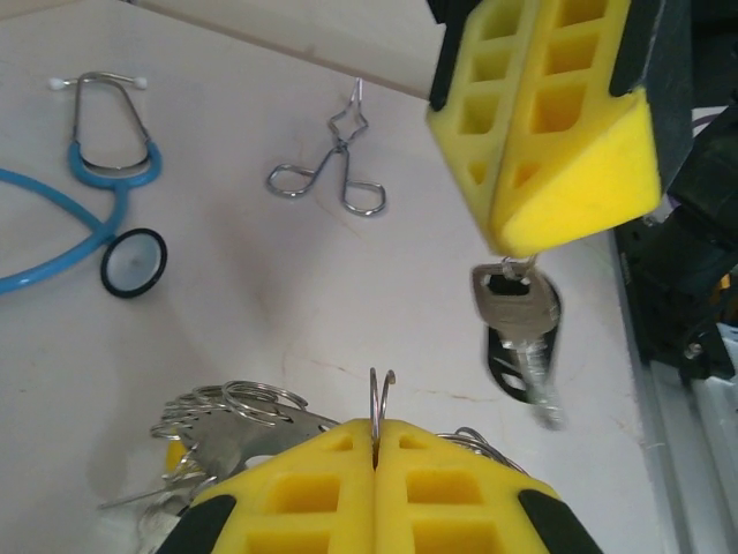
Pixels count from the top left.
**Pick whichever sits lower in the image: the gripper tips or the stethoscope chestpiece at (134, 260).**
The gripper tips

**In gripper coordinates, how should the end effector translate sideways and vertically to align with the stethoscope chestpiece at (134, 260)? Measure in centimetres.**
15.4cm to the left, 4.4cm down

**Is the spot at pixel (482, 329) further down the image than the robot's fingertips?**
No

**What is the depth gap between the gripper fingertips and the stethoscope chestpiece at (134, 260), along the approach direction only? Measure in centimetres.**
About 19.5cm

